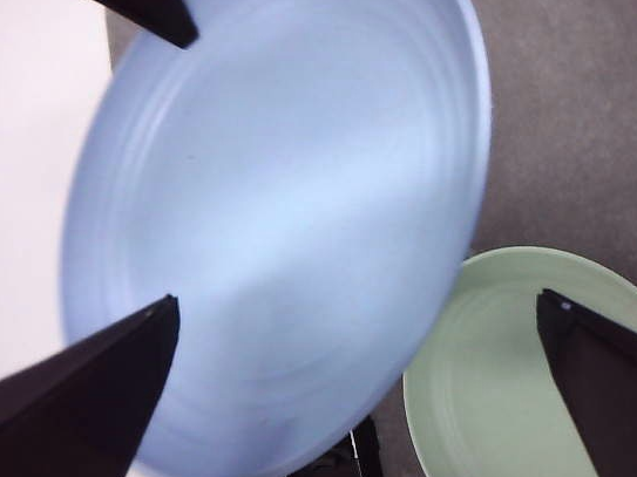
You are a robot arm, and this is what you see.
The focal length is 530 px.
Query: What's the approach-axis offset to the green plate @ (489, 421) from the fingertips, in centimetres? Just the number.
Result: 17.6
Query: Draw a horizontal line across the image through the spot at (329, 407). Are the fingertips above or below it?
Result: above
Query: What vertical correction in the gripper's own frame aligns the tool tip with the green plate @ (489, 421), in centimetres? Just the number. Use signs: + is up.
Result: -19.7
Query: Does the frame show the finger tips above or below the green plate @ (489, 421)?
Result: above
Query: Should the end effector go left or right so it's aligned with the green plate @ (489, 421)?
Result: right
